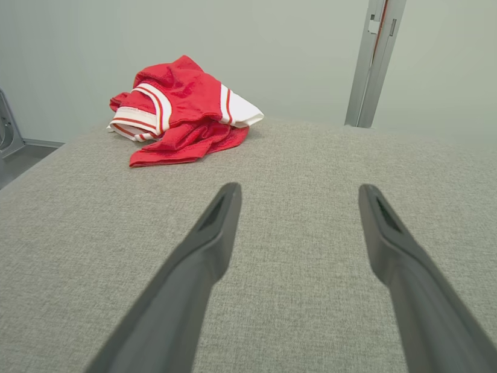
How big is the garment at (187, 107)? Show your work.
Physical span ≈ 15.0 cm
Endpoints: (118, 133), (232, 92)
Apparent span = √((232 - 118)² + (133 - 92)²) = 121 px
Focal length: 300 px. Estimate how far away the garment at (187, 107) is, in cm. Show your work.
Distance from the camera = focal length · physical span / apparent span = 300 · 15.0 / 121 = 37.2 cm
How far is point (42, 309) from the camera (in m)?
0.182
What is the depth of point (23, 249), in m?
0.218
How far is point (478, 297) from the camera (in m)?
0.214
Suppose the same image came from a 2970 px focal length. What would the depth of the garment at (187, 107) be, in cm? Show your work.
Distance from the camera = focal length · physical span / apparent span = 2970 · 15.0 / 121 = 368.2 cm
